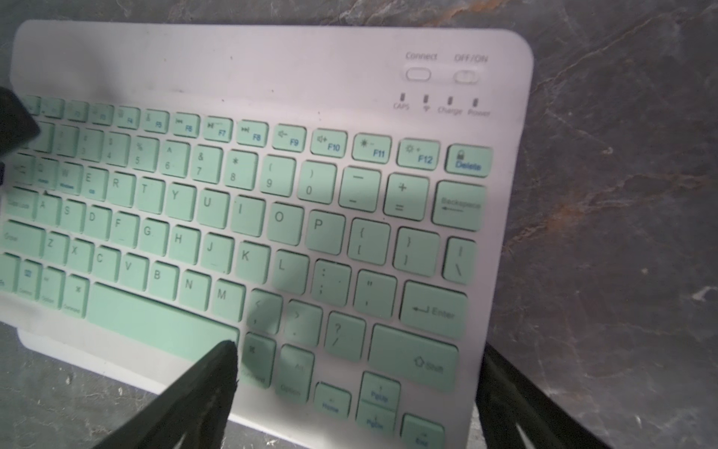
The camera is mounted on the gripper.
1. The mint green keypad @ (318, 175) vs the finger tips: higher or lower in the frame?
higher
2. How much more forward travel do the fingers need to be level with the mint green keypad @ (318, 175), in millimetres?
35
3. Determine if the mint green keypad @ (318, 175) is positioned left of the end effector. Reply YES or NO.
YES
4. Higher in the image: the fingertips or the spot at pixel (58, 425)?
the fingertips
